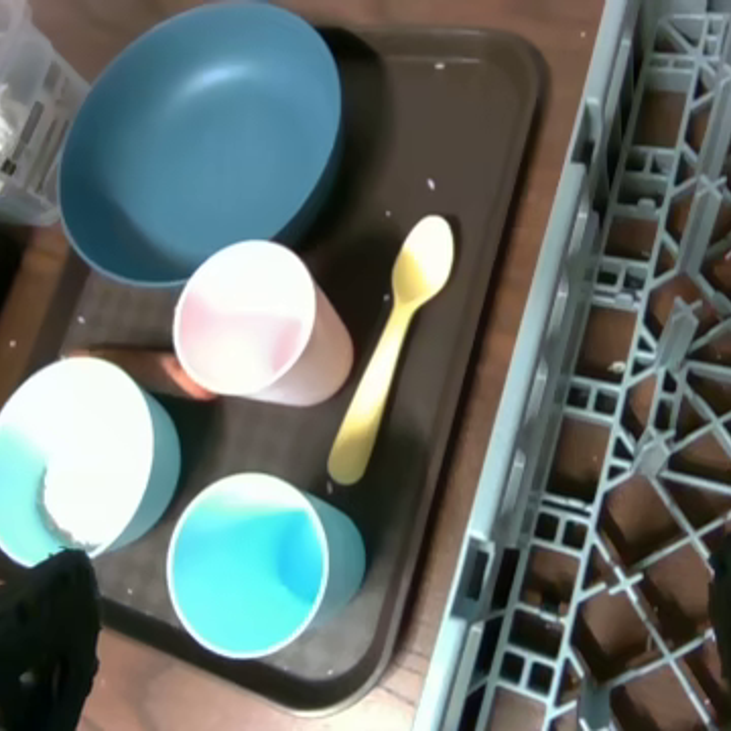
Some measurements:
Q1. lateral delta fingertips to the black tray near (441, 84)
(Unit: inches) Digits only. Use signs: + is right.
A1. 1.2

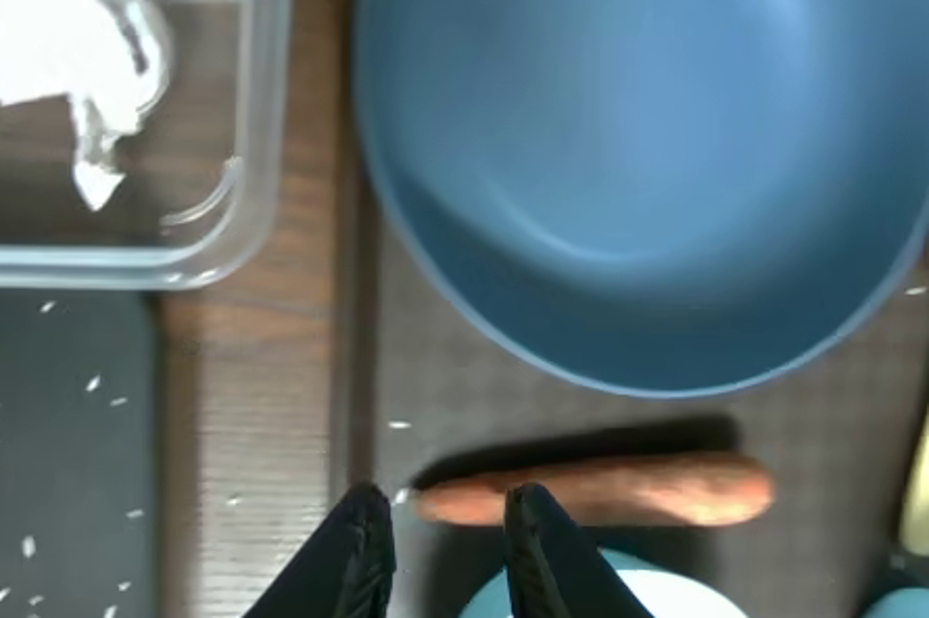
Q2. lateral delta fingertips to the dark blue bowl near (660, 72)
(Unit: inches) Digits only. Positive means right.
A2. 3.3

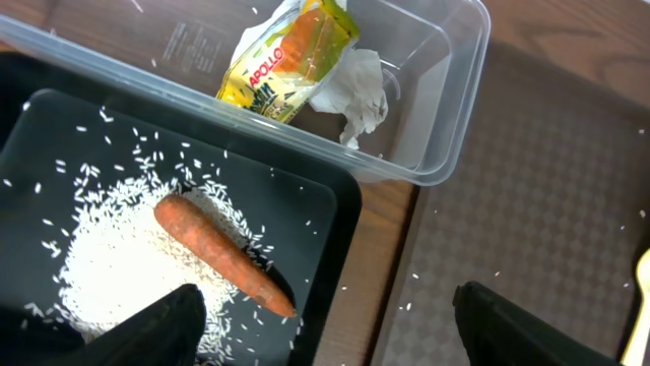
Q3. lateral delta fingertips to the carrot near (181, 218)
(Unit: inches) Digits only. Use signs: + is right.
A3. -3.9

